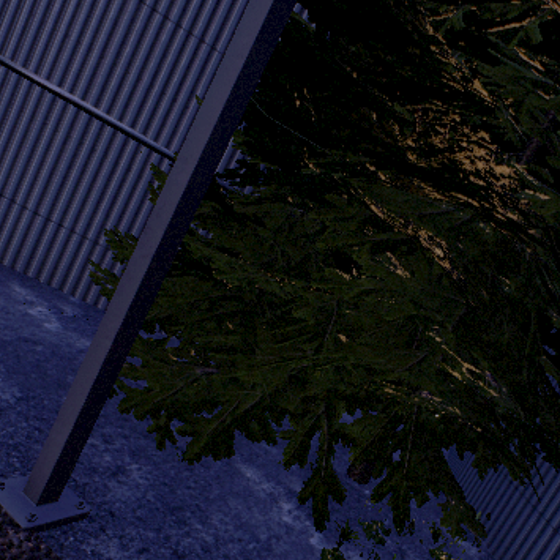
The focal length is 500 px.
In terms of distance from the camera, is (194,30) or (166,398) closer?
(166,398)

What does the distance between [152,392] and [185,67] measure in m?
5.75

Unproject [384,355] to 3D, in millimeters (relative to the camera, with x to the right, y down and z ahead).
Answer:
(1088, 796, 5079)

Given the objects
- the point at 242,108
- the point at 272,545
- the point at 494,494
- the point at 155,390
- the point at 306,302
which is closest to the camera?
the point at 242,108

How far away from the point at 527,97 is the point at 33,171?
734 cm

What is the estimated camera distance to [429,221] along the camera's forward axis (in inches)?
201

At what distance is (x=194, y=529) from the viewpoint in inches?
170

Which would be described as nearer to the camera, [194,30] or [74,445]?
[74,445]

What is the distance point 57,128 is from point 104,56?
51.4 inches

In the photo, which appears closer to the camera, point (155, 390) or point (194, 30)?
point (155, 390)

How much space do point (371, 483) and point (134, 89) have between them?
23.1 feet

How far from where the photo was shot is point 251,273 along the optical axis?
18.7ft

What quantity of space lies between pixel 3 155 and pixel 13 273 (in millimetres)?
1799

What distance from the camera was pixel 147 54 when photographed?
8816 mm

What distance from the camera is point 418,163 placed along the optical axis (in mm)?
3988

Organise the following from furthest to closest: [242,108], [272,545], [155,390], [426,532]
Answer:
[426,532], [155,390], [272,545], [242,108]

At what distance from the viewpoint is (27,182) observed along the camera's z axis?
9.01m

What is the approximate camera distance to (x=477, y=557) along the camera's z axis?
6168mm

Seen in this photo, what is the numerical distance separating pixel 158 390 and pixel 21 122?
5.80 metres

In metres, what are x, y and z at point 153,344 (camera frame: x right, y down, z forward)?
(-1.37, 0.77, 5.93)

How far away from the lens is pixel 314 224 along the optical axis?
26.0ft

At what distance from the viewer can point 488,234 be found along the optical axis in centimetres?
537

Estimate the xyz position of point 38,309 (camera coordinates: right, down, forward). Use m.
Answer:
(-3.32, 0.52, 7.83)
